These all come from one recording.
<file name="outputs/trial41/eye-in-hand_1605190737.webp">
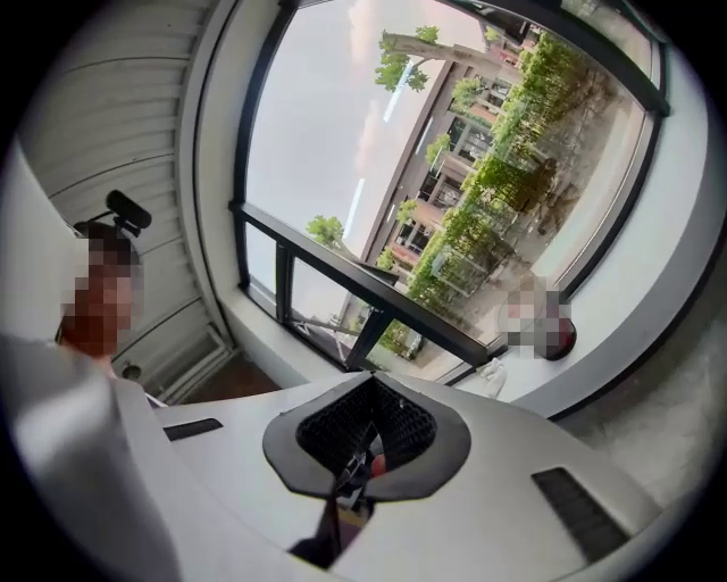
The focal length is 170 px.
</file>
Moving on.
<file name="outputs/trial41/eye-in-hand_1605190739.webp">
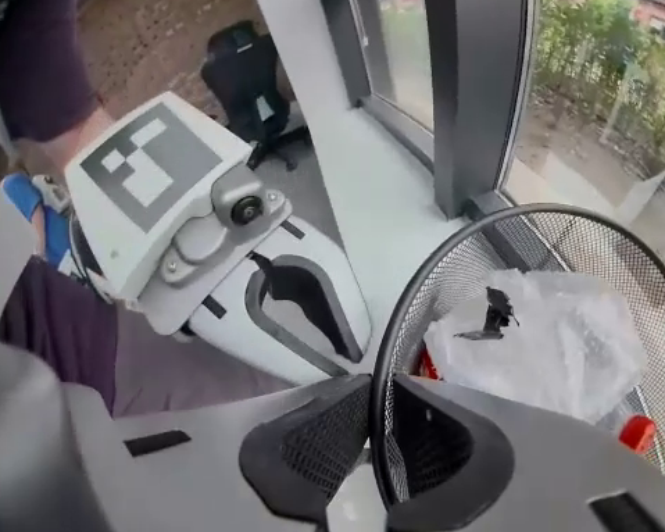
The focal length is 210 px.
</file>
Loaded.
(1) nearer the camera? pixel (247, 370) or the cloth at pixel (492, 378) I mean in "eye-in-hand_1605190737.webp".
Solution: cloth at pixel (492, 378)
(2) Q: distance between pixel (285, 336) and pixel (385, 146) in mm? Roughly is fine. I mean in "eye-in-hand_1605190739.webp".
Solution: 693
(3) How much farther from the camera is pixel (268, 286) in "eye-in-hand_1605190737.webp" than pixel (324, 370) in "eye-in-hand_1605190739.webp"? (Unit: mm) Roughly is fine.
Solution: 1402
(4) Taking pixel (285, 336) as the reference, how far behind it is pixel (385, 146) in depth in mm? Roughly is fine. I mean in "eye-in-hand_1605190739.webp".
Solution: 510
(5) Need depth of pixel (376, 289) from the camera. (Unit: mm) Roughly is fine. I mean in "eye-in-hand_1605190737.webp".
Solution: 835
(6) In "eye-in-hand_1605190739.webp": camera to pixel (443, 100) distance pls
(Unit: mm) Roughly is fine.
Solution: 251
